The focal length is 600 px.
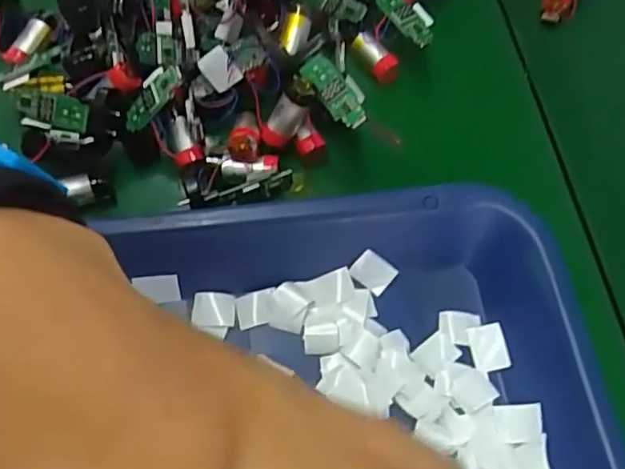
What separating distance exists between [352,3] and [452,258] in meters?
0.152

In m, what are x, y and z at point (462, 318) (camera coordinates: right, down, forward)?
(0.070, 0.039, 0.283)

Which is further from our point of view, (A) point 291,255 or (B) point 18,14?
(B) point 18,14

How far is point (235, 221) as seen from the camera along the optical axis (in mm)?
270

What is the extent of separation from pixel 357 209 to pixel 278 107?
67 mm

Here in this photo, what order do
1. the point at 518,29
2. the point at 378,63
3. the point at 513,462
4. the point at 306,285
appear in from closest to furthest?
1. the point at 513,462
2. the point at 306,285
3. the point at 378,63
4. the point at 518,29

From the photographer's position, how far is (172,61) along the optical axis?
0.282 meters

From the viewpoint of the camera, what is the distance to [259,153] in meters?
0.304

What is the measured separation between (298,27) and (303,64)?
0.100ft

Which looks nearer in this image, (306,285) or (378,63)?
(306,285)

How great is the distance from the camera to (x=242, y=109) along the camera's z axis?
31.1 centimetres

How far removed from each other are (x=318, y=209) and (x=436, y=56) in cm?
17.4

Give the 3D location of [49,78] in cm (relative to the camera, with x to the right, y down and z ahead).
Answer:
(-14.0, -8.3, 31.7)

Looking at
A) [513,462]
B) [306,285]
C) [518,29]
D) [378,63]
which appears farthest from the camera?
[518,29]

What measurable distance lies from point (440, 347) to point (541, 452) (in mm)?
58

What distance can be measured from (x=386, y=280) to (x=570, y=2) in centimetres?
22.0

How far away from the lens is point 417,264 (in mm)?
288

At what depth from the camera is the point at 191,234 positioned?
268mm

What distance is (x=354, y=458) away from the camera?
126 millimetres

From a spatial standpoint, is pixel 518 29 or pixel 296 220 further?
pixel 518 29

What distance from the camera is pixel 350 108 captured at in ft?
0.962

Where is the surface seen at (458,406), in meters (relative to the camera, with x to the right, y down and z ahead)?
(0.063, 0.075, 0.266)

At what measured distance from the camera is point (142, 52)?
30.0 cm
